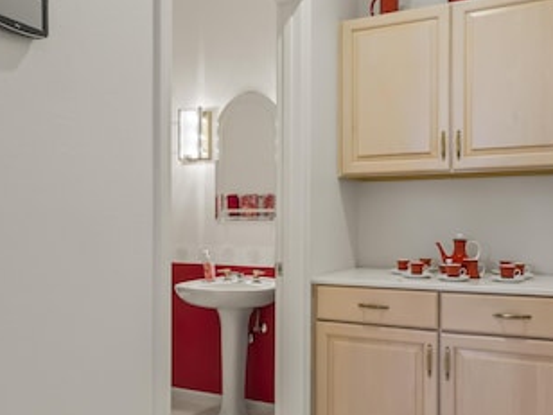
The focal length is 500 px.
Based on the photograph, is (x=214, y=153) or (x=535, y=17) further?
(x=214, y=153)

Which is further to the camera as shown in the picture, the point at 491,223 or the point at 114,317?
the point at 491,223

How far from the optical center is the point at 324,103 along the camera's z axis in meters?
2.41

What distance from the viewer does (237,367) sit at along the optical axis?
9.29 feet

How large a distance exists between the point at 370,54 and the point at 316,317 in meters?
1.31

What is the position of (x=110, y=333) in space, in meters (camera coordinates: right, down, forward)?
(-0.38, 0.29, 1.18)

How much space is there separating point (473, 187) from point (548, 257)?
501 millimetres

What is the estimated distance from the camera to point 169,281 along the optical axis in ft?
4.53

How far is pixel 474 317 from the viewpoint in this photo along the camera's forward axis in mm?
1916

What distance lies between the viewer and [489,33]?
222 centimetres

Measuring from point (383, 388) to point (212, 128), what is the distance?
1952 millimetres

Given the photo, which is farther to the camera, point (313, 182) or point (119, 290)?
point (313, 182)

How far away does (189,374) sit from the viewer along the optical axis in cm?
322

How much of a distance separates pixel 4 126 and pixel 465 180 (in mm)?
2131

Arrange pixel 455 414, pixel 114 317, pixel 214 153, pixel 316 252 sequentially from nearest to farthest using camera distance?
pixel 114 317
pixel 455 414
pixel 316 252
pixel 214 153

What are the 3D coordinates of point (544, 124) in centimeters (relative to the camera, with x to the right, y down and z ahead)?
(118, -36, 210)

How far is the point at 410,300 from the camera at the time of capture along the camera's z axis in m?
2.04

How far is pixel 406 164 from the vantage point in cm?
237

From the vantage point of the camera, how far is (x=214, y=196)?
3259 mm

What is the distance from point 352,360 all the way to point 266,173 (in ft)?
4.49

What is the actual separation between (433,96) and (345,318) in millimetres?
1120

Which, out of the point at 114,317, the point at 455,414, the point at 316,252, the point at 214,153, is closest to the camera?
the point at 114,317

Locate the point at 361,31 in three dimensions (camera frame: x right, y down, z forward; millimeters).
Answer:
(439, -873, 2517)
